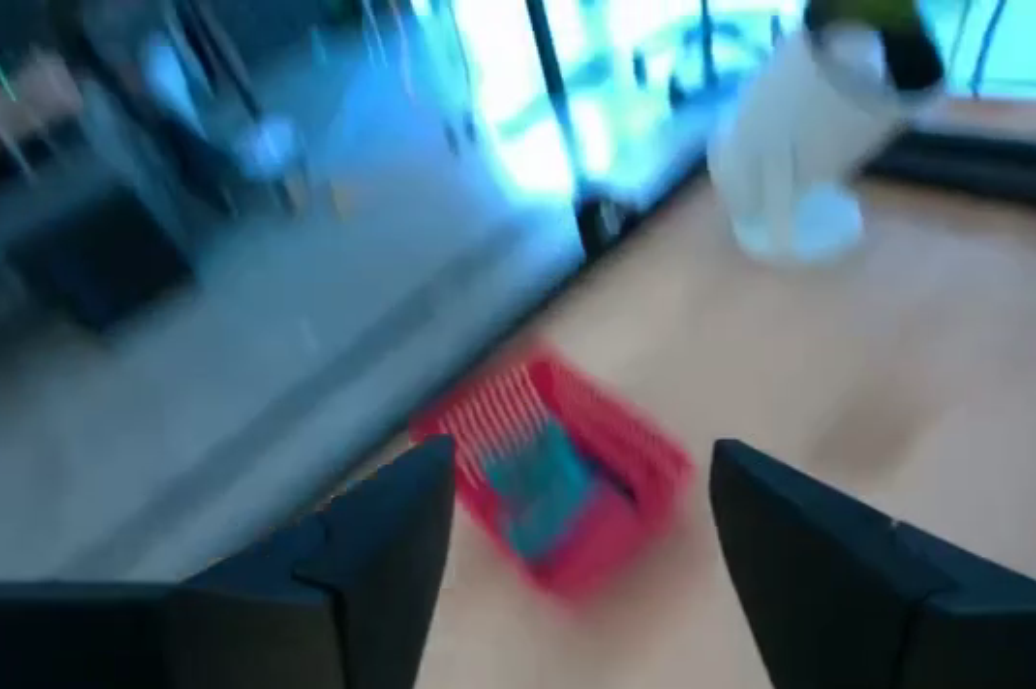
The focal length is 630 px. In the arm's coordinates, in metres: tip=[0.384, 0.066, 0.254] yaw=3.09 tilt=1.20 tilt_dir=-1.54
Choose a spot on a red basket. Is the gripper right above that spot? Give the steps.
Red basket: pixel (556, 482)
Where the gripper would land: below the picture
Gap right in the picture ≈ -0.039 m
Gap up in the picture ≈ 0.164 m
Picture right, in the arm's axes = (cos(yaw), sin(yaw)) = (cos(3.09), sin(3.09)) = (-0.999, 0.052)
Picture up, in the arm's axes = (-sin(yaw), cos(yaw)) = (-0.052, -0.999)
Move = gap right * picture right + gap up * picture up = -0.039 * (-0.999, 0.052) + 0.164 * (-0.052, -0.999) = (0.030, -0.166) m
Goal = tip + move = (0.384, 0.066) + (0.030, -0.166) = (0.414, -0.100) m
Distance to move = sqrt(0.030^2 + (-0.166)^2) = 0.169 m
Lined up (within 0.02 m)? 0.169 >= 0.02, so no
